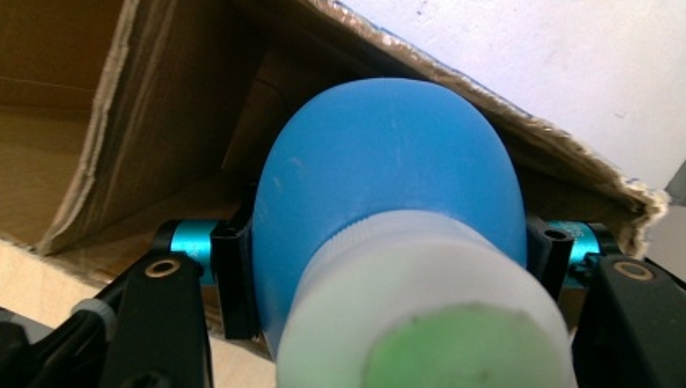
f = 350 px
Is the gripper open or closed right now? It is partly open, with its jaws closed around an object between them.
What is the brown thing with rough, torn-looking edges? A cardboard box.
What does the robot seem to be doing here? It seems to be moving a bottle into or out of a cardboard box.
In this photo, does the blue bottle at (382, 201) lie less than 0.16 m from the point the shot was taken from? Yes.
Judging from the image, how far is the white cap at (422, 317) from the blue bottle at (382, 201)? Around 0.029 m.
